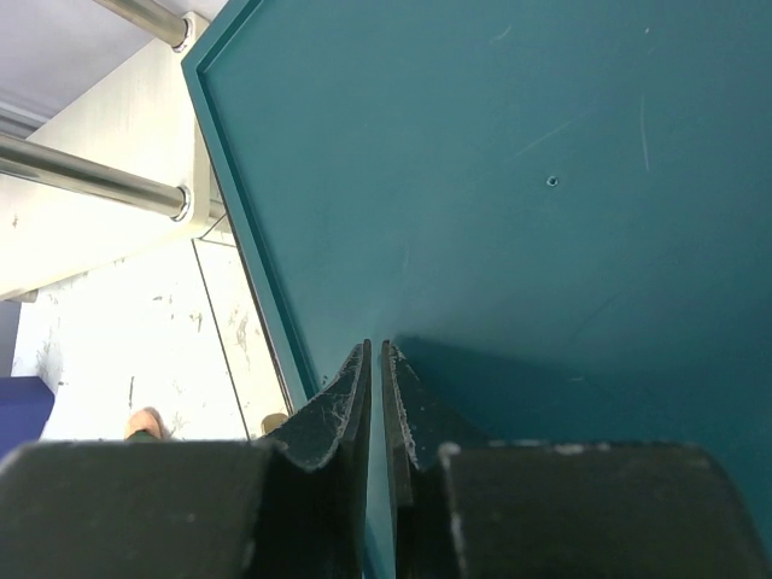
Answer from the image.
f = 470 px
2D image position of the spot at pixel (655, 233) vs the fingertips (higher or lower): Higher.
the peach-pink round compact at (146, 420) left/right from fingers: Left: 23.9 centimeters.
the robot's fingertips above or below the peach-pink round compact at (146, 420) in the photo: Above.
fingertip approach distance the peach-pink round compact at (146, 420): 13.0 centimeters.
